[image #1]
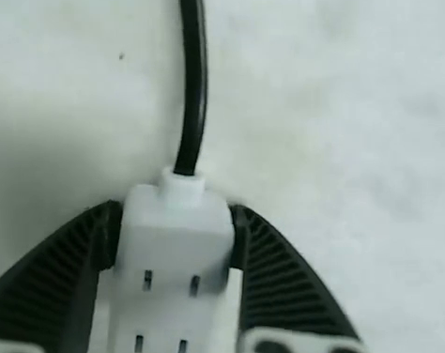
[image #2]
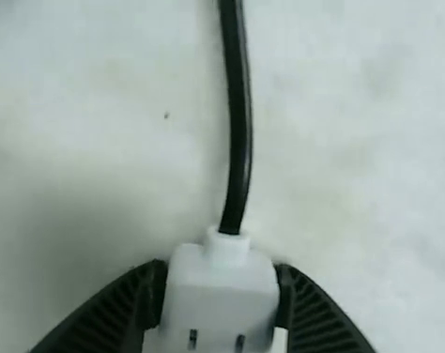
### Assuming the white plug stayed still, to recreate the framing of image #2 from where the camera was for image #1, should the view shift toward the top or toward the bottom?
toward the top

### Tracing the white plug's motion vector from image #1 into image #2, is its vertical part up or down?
down

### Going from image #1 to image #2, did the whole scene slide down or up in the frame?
down

